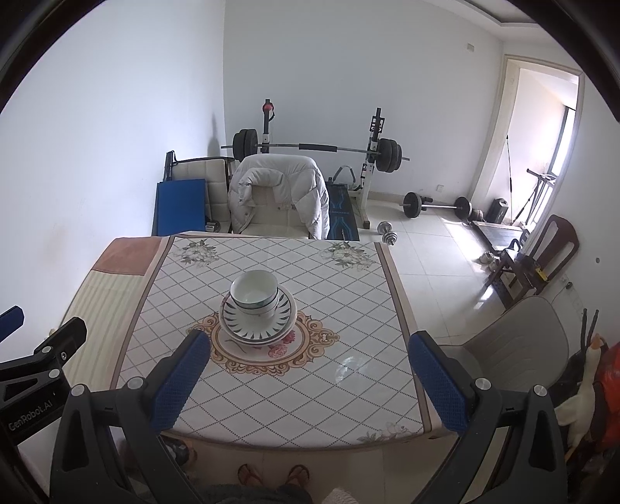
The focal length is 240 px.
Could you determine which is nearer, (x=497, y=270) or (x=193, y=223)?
(x=193, y=223)

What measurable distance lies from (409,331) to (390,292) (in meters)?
0.145

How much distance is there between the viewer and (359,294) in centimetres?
70.8

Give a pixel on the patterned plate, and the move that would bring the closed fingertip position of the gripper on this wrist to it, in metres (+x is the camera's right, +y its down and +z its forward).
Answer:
(257,321), offset (-0.131, 0.111, 0.469)

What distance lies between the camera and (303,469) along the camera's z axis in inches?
31.94

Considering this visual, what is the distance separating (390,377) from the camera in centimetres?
52.2

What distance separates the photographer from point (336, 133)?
212.5 centimetres

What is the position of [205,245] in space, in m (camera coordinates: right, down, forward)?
(-0.378, -0.069, 0.830)

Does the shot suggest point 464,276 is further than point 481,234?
No

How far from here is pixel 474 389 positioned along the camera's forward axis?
67 millimetres

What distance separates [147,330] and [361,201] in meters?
2.181

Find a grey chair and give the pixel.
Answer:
(511,349)

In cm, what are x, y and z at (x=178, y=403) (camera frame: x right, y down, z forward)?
(-5.5, 6.0, 7.9)

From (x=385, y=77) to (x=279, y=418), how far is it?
2.574m

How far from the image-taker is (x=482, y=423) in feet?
0.162

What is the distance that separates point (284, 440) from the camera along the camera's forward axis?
15.92 inches

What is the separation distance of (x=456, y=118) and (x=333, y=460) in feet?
10.102

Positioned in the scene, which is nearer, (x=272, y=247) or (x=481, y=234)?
(x=272, y=247)

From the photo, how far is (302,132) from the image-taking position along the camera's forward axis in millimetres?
2123
